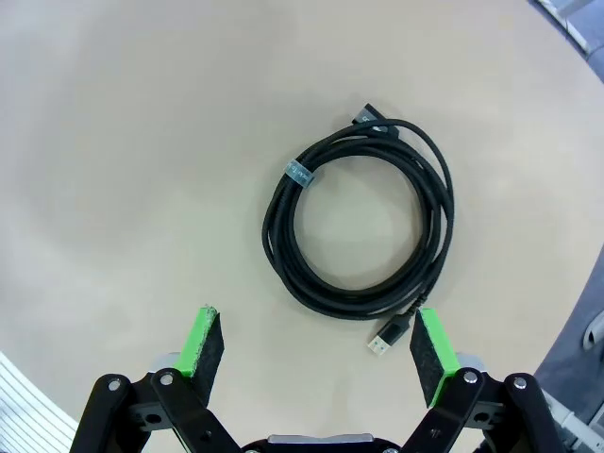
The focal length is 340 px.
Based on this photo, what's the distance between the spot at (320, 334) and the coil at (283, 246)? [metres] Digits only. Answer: 0.074
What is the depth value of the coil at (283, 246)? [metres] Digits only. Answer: 0.222
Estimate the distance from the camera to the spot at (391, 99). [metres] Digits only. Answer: 0.234
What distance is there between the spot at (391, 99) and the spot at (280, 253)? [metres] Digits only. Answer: 0.138
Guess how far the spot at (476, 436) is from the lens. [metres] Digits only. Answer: 0.258
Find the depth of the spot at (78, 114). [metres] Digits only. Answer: 0.224
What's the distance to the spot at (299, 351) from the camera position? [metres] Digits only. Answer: 0.243
